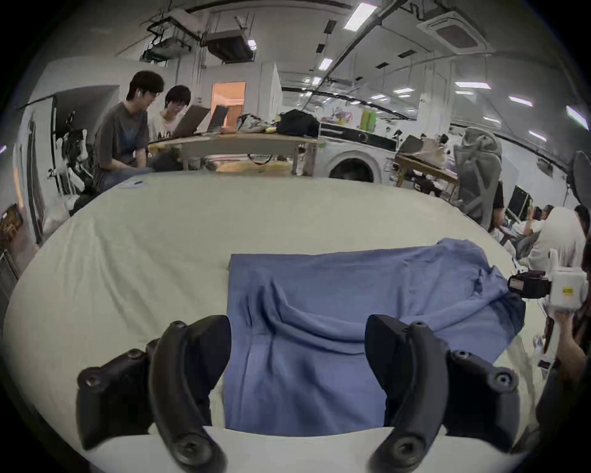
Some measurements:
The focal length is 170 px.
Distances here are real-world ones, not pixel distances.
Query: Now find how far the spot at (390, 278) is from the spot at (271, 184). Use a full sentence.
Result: The spot at (390, 278) lies at a distance from the spot at (271, 184) of about 52.0cm.
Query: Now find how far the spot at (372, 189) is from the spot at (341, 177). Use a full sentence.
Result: The spot at (372, 189) lies at a distance from the spot at (341, 177) of about 45.0cm.
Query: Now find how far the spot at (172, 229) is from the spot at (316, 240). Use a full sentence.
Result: The spot at (172, 229) lies at a distance from the spot at (316, 240) of about 31.2cm.
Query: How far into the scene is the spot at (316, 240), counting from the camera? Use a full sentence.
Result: The camera depth at the spot at (316, 240) is 35.1cm.
